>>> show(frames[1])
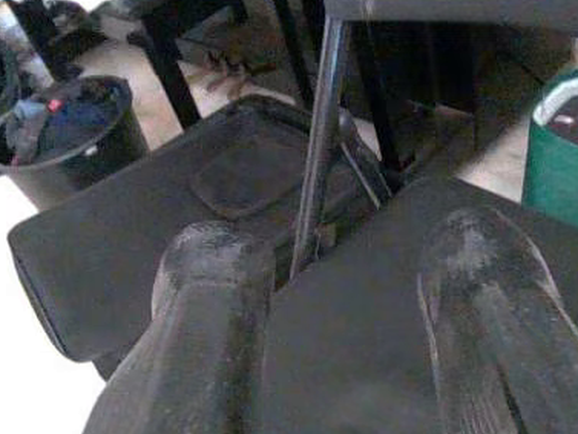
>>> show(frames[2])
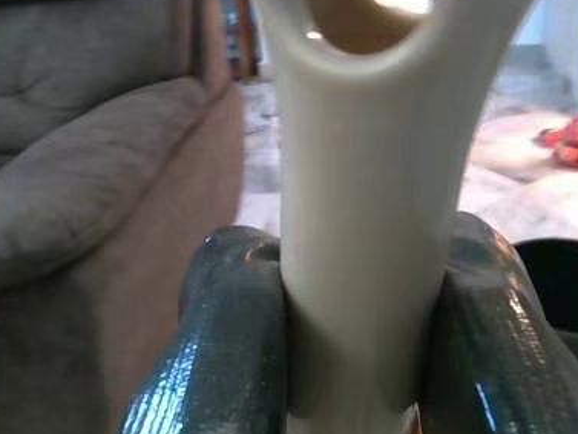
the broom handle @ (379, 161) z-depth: 6cm
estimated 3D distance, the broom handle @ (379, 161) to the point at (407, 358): 3cm
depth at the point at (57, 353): 87cm
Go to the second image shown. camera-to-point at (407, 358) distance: 8cm
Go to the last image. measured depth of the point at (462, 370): 7cm
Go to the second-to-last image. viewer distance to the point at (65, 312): 81cm
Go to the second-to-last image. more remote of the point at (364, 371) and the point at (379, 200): the point at (379, 200)
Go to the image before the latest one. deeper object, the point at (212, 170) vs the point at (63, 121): the point at (63, 121)
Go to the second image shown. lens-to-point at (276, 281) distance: 8cm
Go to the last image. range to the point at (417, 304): 8cm
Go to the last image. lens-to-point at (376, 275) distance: 7cm
